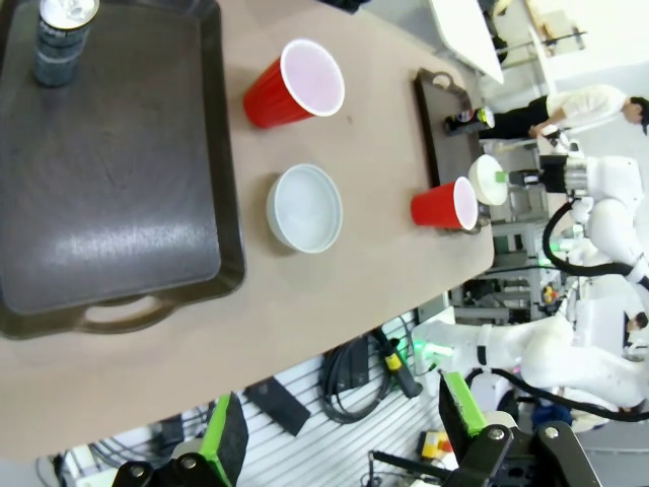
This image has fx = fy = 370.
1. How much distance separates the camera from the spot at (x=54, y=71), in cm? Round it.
Roughly 25 cm.
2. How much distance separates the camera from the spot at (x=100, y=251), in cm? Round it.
Roughly 34 cm.
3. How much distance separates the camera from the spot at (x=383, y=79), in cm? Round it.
Roughly 72 cm.
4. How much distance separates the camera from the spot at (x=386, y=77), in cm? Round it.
Roughly 73 cm.
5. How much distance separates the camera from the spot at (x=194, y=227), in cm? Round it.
Roughly 42 cm.
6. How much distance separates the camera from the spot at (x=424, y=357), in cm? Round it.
Roughly 109 cm.
